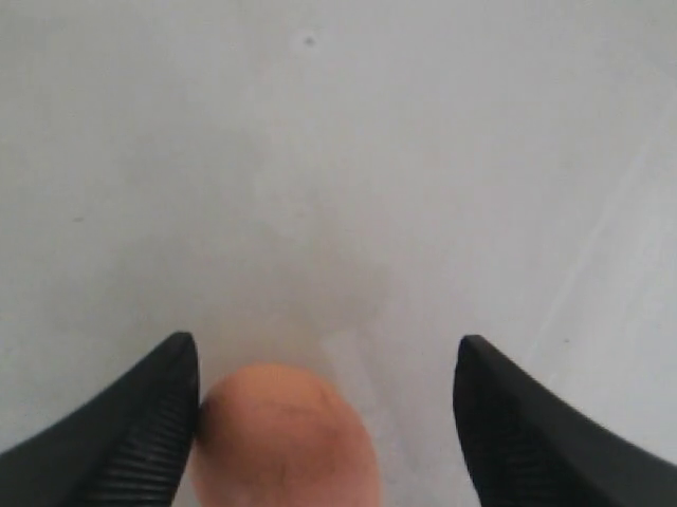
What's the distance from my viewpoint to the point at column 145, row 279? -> 145 millimeters
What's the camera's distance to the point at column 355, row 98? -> 153 millimeters
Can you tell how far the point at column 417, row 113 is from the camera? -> 158 millimeters
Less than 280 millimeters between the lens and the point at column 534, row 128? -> yes
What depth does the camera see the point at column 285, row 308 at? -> 155 millimeters
